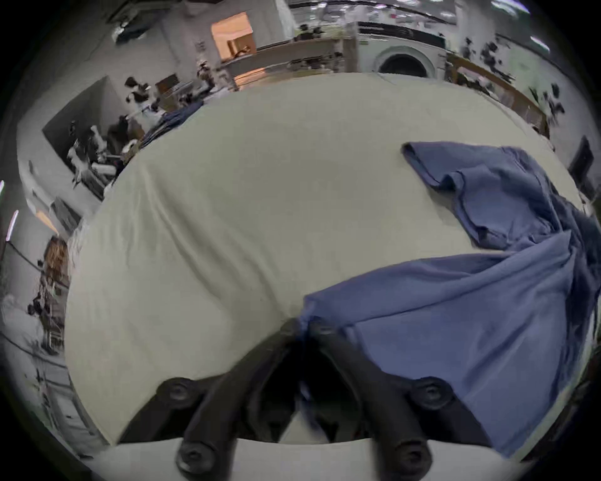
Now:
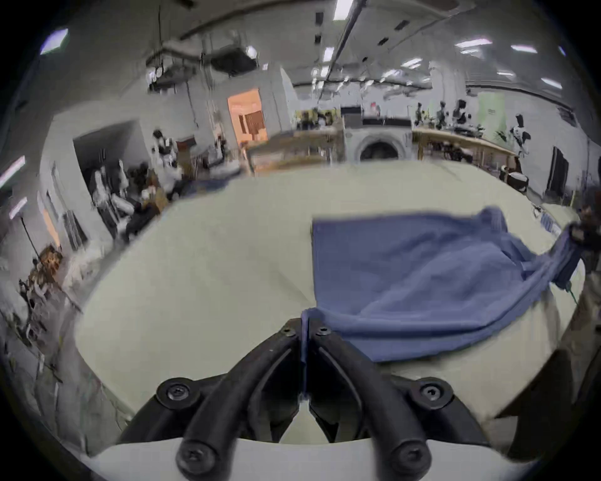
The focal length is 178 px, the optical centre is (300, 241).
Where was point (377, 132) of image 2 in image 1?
[402, 45]
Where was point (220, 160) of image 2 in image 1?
[206, 91]
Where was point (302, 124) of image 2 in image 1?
[300, 36]
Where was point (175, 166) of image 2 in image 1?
[156, 110]
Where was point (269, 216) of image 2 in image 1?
[225, 159]
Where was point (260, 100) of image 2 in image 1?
[249, 22]
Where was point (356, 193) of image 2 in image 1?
[390, 112]
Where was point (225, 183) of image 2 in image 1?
[191, 114]
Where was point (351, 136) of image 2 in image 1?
[367, 44]
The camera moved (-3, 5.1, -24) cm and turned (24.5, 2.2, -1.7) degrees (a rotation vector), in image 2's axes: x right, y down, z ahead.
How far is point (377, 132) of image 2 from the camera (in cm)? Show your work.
In image 1: (402, 45)
Lens distortion: too large to triangulate
Estimated depth: about 111.8 cm
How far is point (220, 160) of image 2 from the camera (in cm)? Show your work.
In image 1: (206, 91)
Lens distortion: too large to triangulate
Estimated depth: about 317.4 cm
